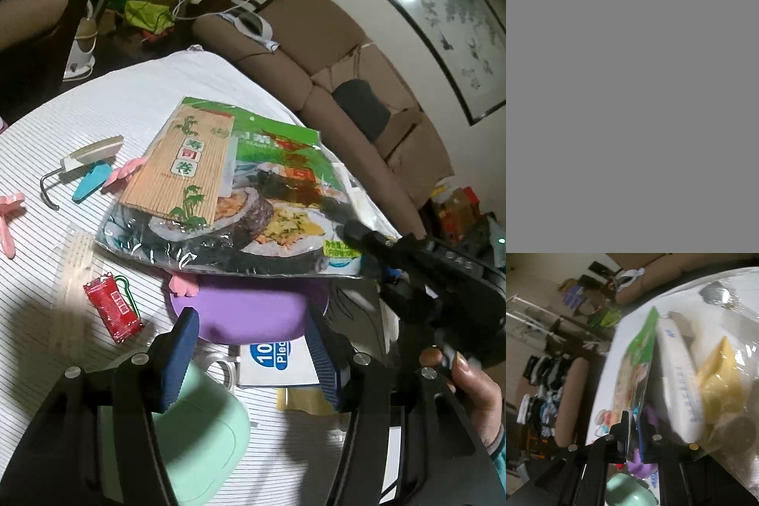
depth at the surface at x=672, y=386 ... 5 inches
the surface at x=725, y=340 z distance from camera ... 3 inches
the surface at x=551, y=353 distance to camera ... 46 inches
the surface at x=529, y=383 range from camera ... 35 inches
estimated depth of the surface at x=585, y=357 ... 35 inches
the surface at x=725, y=378 distance from viewpoint ... 3 inches
true distance the surface at x=731, y=426 to the surface at x=672, y=386 ... 3 inches
